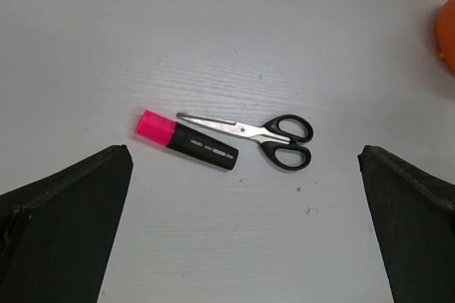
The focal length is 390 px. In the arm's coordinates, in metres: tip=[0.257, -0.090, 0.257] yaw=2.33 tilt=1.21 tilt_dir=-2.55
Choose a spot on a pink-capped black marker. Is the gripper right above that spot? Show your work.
Pink-capped black marker: at (166, 132)
Going straight down, the gripper lands at: (149, 197)
Offset right in the image ≈ 0.010 m
Offset up in the image ≈ 0.060 m
Image right, in the arm's axes = (cos(yaw), sin(yaw)) = (cos(2.33), sin(2.33)) = (-0.688, 0.725)
Image up, in the arm's axes = (-sin(yaw), cos(yaw)) = (-0.725, -0.688)
Move = offset right · image right + offset up · image up = 0.010 · (-0.688, 0.725) + 0.060 · (-0.725, -0.688) = (-0.050, -0.034) m
New position = tip + move = (0.257, -0.090) + (-0.050, -0.034) = (0.207, -0.124) m
Length of the move = √((-0.050)² + (-0.034)²) = 0.060 m
Lined up (within 0.02 m)? 0.060 ≥ 0.02, so no
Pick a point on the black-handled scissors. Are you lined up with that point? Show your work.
Black-handled scissors: at (273, 139)
Going straight down, the gripper lands at: (149, 197)
Offset right in the image ≈ 0.131 m
Offset up in the image ≈ 0.065 m
Image right, in the arm's axes = (cos(yaw), sin(yaw)) = (cos(2.33), sin(2.33)) = (-0.688, 0.725)
Image up, in the arm's axes = (-sin(yaw), cos(yaw)) = (-0.725, -0.688)
Move = offset right · image right + offset up · image up = 0.131 · (-0.688, 0.725) + 0.065 · (-0.725, -0.688) = (-0.137, 0.050) m
New position = tip + move = (0.257, -0.090) + (-0.137, 0.050) = (0.120, -0.040) m
Length of the move = √((-0.137)² + 0.050²) = 0.146 m
Lined up (within 0.02 m)? 0.146 ≥ 0.02, so no
